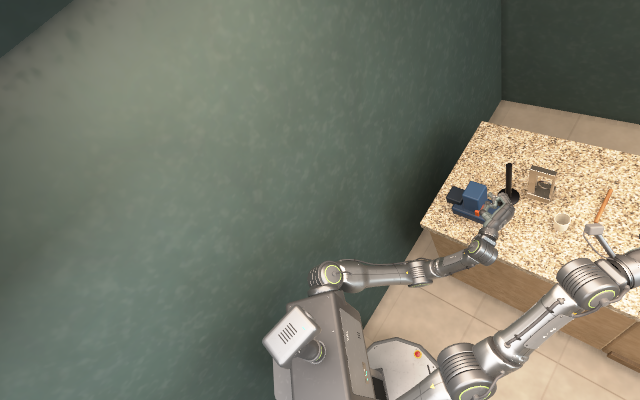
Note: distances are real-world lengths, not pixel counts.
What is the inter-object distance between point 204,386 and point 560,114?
3.11 metres

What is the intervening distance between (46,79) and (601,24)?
2796 millimetres

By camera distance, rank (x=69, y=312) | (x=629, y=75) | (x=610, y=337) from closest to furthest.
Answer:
1. (x=69, y=312)
2. (x=610, y=337)
3. (x=629, y=75)

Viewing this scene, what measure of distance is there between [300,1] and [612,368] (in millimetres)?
2451

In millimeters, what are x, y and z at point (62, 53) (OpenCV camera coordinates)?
(-566, -322, 792)

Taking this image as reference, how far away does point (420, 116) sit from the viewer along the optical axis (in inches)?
84.13

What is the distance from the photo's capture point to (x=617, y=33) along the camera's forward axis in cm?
216.5

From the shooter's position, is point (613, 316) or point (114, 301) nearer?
point (114, 301)

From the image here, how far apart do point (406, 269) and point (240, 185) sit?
2.401 feet

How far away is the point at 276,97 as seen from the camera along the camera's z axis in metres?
1.28

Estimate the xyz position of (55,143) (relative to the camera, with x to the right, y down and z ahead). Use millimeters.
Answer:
(-616, -132, 841)

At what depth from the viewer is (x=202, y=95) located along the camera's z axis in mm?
1070

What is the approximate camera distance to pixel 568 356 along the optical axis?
2097 millimetres

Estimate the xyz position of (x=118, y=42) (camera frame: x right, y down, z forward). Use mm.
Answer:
(-482, -377, 863)

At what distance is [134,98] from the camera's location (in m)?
0.93

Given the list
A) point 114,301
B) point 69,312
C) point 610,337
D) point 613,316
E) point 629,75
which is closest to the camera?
point 69,312

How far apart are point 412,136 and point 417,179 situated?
1.235 ft

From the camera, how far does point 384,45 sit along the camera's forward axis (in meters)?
1.64

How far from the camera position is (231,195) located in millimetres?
1285

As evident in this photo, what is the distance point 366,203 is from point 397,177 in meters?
0.31

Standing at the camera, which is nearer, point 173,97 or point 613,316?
point 173,97

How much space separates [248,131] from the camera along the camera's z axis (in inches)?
48.87

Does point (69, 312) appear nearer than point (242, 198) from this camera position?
Yes
